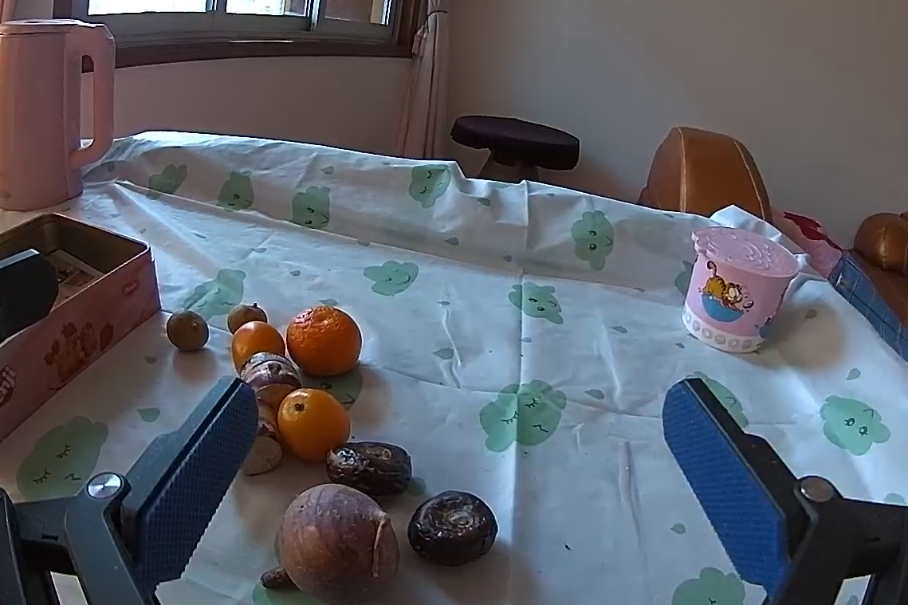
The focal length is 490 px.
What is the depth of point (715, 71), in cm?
207.5
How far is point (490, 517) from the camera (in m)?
0.18
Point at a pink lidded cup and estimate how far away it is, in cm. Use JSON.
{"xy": [740, 287], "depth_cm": 34.4}
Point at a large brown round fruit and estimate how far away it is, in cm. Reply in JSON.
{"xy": [340, 540], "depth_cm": 14.0}
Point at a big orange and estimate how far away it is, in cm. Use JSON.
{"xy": [324, 340], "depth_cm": 27.0}
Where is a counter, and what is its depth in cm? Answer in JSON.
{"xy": [532, 329], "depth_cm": 36.2}
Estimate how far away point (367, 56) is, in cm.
205.2
